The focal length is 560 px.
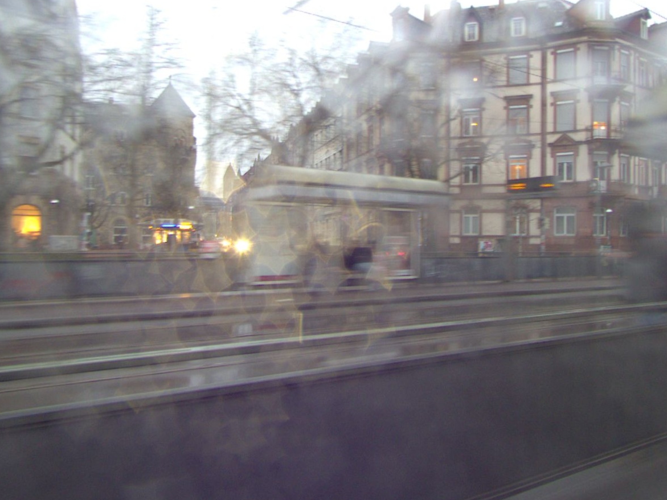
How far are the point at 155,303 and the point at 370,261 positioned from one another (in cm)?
576

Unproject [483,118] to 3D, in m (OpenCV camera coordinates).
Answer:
(11.35, -9.67, 43.67)

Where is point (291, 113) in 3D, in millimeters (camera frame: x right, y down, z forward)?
(-2055, -6321, 26785)

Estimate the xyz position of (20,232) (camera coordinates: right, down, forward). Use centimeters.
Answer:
(-2087, -109, 3575)

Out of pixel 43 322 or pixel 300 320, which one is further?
pixel 300 320

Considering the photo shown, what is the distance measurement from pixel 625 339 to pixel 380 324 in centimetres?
1098

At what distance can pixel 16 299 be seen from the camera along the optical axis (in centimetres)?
1004

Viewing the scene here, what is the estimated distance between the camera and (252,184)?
1267 centimetres

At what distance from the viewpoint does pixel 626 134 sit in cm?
610

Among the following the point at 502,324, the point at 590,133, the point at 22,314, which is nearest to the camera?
the point at 22,314

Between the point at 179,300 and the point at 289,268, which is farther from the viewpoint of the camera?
the point at 289,268

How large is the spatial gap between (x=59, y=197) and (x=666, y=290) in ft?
130

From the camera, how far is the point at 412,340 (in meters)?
15.8

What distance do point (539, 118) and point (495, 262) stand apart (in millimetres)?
27953

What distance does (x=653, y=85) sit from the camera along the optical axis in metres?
5.88

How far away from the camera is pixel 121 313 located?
9.28m

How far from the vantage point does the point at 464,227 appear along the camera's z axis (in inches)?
1750

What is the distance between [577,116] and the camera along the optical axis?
4143 cm

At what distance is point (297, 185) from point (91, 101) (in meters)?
15.3

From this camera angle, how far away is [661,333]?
4.11 m

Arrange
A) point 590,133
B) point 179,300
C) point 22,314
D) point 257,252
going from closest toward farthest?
point 22,314
point 179,300
point 257,252
point 590,133

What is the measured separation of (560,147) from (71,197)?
118 feet

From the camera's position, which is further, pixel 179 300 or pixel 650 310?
pixel 179 300
